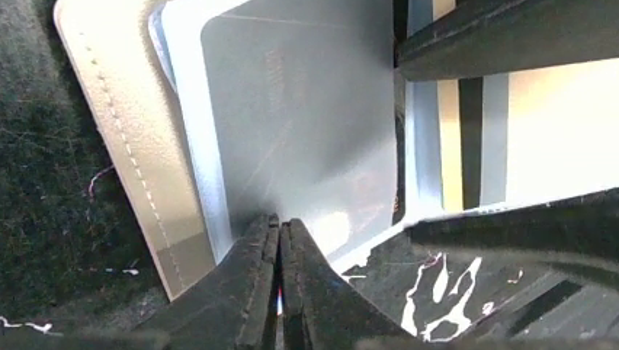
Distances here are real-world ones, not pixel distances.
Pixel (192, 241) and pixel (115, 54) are 49 mm apart.
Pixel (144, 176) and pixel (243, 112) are 24 mm apart.
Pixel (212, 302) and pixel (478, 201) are 110 mm apart.
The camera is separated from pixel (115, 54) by 112 mm.
